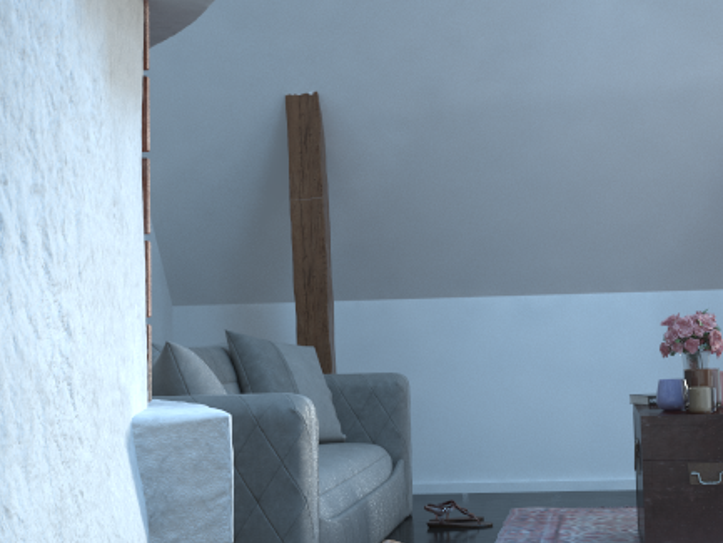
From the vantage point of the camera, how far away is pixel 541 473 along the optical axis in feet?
23.7

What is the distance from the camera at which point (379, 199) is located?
6991 millimetres

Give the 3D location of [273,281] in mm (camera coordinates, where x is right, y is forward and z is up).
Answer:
(-433, 7366, -47)

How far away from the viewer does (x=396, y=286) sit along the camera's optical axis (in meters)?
7.31

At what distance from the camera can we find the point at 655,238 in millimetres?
6962

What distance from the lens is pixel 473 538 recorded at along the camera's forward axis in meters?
5.63

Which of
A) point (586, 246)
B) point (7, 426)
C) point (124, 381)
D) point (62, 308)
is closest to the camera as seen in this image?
point (7, 426)

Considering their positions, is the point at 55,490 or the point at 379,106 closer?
the point at 55,490

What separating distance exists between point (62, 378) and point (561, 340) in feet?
18.1

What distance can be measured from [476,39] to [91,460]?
15.5 ft

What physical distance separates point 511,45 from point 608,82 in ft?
1.53

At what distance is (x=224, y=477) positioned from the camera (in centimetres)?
232

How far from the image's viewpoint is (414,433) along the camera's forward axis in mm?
7315

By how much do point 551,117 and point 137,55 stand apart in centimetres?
429

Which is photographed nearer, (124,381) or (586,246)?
(124,381)

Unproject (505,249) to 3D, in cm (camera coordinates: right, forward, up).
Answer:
(69, 710, 10)

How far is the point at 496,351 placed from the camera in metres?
7.27

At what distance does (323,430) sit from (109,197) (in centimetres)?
394

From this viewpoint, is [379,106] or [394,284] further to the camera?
[394,284]

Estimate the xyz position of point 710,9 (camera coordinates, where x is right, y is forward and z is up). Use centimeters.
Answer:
(149, 618, 112)

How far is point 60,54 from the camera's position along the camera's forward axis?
200 cm

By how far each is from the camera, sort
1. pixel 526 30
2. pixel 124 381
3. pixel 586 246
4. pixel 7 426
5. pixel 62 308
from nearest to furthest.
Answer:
pixel 7 426
pixel 62 308
pixel 124 381
pixel 526 30
pixel 586 246

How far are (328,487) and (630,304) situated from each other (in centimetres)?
276
